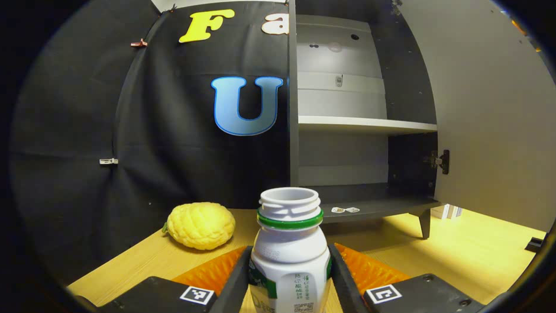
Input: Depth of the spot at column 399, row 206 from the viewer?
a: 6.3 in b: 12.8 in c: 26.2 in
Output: b: 12.8 in
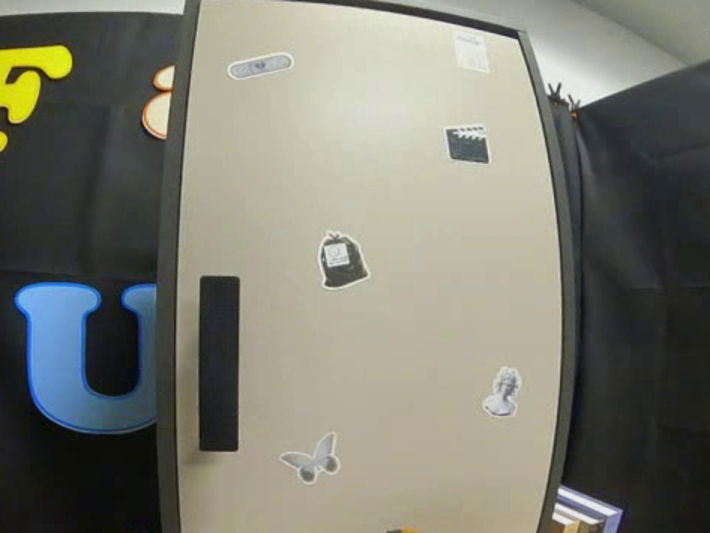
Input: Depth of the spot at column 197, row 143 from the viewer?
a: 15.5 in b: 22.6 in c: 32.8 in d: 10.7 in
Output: a: 15.5 in
